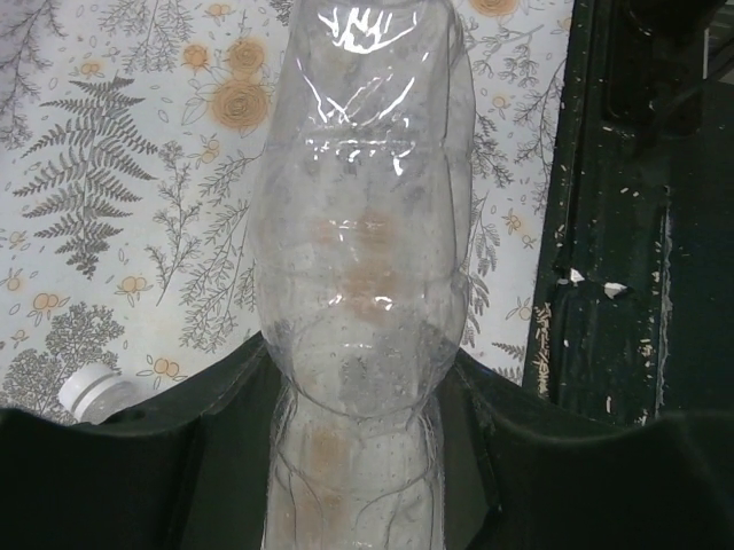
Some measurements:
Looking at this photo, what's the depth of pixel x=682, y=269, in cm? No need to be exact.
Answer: 31 cm.
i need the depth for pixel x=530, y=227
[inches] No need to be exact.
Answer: 12 in.
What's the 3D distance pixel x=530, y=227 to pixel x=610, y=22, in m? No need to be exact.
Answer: 0.19 m.
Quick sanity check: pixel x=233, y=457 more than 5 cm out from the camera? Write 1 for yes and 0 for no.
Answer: 1
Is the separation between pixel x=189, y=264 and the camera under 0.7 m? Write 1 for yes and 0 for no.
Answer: 1
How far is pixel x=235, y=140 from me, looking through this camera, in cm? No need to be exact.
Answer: 33 cm.
